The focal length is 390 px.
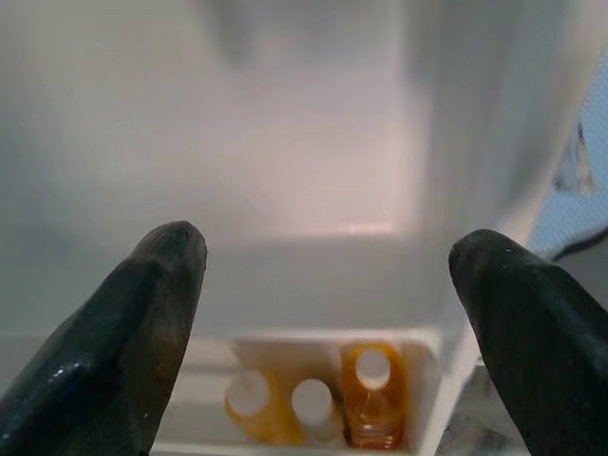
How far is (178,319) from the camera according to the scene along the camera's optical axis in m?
0.079

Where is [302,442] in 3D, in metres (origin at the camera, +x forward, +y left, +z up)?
(0.387, 0.001, -0.221)

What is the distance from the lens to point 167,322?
7.3 centimetres

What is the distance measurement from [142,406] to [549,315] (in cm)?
7.1

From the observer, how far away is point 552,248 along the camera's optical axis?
0.418 metres

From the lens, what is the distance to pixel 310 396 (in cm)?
36.1

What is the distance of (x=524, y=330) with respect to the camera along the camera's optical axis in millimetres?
73

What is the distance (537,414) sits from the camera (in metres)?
0.070

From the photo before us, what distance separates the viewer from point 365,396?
13.68 inches

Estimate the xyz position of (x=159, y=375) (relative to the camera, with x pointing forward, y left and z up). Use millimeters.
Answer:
(71, 27, -28)

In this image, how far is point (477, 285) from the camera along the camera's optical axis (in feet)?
0.291

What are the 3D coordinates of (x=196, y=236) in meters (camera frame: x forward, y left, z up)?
(0.096, 0.027, -0.003)

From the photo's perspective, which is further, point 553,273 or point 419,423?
point 419,423

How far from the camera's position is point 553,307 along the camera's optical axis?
64mm

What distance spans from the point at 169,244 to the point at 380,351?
294 millimetres

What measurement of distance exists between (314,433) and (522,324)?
0.357m

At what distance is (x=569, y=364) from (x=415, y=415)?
313 millimetres

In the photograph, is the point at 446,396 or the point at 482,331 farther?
the point at 446,396

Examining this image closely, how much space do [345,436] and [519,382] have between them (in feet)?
1.179

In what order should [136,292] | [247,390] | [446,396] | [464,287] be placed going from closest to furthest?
[136,292]
[464,287]
[446,396]
[247,390]

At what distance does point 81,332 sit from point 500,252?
81 millimetres

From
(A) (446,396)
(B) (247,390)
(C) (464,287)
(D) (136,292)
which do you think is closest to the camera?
(D) (136,292)
